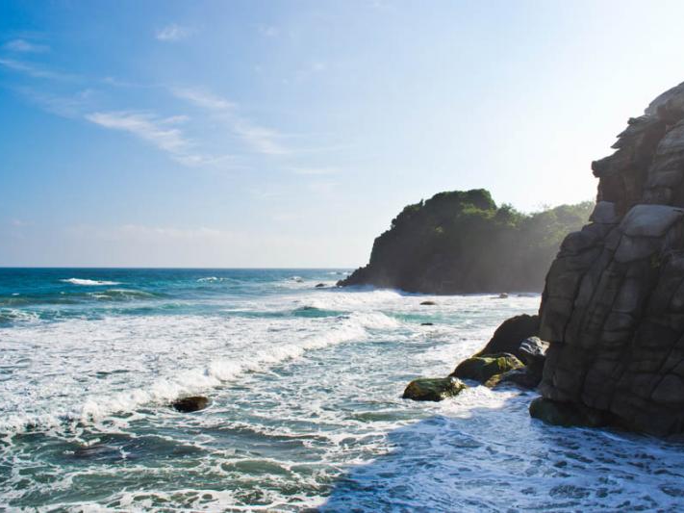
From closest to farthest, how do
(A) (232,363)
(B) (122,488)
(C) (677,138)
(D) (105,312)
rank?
1. (B) (122,488)
2. (C) (677,138)
3. (A) (232,363)
4. (D) (105,312)

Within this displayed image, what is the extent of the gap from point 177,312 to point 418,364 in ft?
87.0

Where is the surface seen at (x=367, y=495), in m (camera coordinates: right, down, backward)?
(0.43, 4.02, -8.06)

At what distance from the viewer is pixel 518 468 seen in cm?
899

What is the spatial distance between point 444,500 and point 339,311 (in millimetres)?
33478

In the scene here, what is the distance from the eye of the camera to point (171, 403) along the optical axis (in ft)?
45.6

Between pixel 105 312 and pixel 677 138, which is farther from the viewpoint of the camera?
pixel 105 312

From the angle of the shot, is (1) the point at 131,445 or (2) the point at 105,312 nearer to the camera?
(1) the point at 131,445

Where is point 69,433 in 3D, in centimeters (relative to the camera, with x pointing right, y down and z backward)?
(-643, 419, -1156)

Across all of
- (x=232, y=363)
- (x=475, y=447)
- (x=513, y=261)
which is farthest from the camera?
(x=513, y=261)

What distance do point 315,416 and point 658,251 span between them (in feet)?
30.1

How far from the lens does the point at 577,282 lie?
11630mm

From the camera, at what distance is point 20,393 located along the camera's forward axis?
14.6 m

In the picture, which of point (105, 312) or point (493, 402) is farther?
point (105, 312)

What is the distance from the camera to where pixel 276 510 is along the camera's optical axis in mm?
7558

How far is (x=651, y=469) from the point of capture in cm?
860

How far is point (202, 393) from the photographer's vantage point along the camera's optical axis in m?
15.4

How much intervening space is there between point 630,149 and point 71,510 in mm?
16061

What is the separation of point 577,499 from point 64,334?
1057 inches

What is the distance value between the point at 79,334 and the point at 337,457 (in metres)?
22.1

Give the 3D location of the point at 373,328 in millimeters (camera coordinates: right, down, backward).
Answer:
(2095, 4716, -31212)

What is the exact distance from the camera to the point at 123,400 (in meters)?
13.9

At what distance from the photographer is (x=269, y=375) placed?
17740 mm
